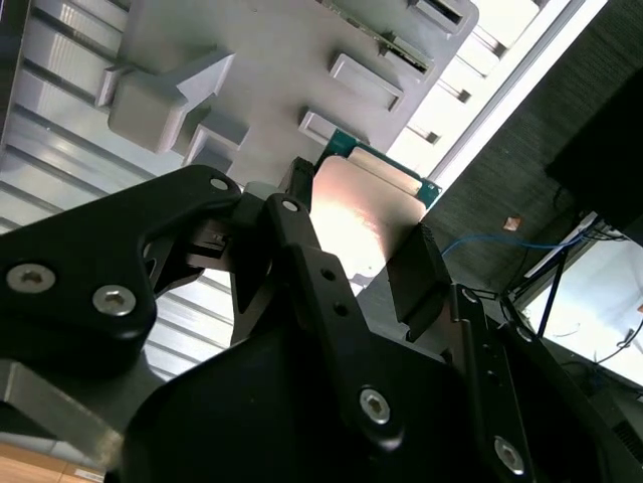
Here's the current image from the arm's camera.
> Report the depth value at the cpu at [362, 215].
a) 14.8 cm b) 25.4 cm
a)
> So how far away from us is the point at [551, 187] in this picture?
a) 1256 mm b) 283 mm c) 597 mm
a)
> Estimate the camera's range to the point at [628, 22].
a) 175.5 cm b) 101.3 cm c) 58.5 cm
b)
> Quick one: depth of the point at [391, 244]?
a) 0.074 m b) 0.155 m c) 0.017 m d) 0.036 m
b)
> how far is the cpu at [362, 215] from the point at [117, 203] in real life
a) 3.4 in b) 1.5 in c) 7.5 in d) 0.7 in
a)
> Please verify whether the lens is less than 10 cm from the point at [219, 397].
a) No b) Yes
b)
